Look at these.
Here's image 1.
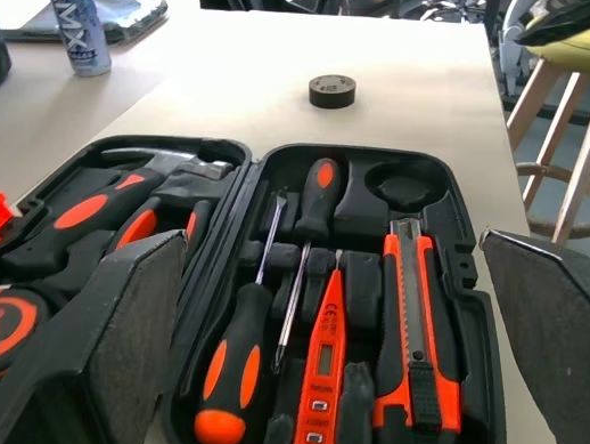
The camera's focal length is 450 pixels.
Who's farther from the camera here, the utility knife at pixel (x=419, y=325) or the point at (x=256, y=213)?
the point at (x=256, y=213)
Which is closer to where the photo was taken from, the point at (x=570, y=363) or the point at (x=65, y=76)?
the point at (x=570, y=363)
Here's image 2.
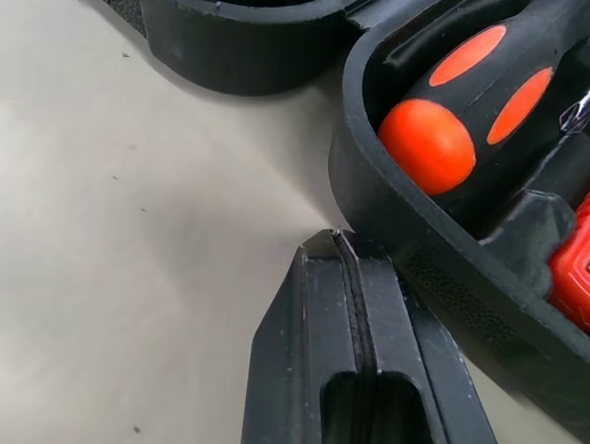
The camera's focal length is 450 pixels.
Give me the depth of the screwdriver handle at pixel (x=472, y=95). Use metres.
about 0.090m
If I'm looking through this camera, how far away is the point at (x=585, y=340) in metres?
about 0.069m
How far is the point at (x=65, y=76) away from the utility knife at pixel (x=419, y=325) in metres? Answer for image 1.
about 0.537m
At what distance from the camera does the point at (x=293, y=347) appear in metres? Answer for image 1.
about 0.225m
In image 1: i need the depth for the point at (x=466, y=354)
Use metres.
about 0.208m
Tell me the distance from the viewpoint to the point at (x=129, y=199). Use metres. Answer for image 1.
about 0.305m
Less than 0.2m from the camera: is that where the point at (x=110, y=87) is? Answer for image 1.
no
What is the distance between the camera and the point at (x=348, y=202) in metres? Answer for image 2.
about 0.089m
